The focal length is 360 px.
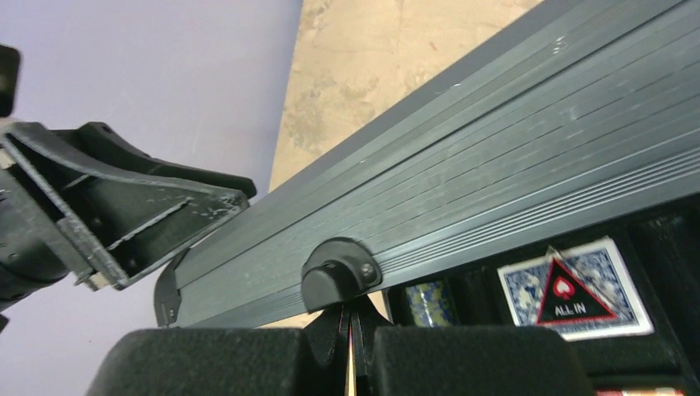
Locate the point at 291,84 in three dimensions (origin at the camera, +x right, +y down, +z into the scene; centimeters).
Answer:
(-10.8, -19.8, 60.1)

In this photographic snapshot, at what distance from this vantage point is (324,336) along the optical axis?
8.4cm

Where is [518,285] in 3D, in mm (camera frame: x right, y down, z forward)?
(136, 69, 299)

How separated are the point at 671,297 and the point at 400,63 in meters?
0.35

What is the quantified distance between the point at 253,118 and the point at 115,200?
425 mm

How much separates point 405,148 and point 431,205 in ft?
0.05

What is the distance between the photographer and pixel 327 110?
0.53 meters

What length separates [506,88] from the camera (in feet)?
0.26

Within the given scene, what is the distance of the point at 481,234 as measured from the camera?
8.4 cm

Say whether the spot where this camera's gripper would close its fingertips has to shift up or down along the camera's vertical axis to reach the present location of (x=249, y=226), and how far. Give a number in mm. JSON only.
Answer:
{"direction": "up", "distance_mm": 26}

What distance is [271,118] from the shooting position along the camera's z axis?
62.5 centimetres

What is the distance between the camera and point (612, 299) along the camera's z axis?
0.25 metres

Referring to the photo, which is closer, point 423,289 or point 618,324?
point 618,324

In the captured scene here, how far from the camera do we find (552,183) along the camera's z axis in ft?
0.24

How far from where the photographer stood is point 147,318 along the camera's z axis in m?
0.55

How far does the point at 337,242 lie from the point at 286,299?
4.0 cm

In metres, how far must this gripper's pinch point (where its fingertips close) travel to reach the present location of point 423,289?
0.21

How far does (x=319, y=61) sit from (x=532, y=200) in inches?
21.01

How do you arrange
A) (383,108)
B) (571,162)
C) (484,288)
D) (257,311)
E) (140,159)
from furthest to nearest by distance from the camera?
(383,108)
(484,288)
(140,159)
(257,311)
(571,162)

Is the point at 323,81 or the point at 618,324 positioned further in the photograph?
the point at 323,81

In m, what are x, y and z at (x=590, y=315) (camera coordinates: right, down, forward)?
(0.172, 0.083, 0.259)

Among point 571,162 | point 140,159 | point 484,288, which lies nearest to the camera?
point 571,162

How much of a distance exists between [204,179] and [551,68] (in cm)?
23.4

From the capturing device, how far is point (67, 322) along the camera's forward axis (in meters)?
0.48

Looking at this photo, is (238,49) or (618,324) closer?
(618,324)

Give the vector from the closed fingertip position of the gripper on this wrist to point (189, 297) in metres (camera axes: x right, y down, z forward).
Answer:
(-0.084, 0.013, 0.039)

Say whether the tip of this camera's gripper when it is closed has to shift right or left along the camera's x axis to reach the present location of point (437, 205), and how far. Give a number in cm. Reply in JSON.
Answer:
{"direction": "right", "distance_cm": 2.3}
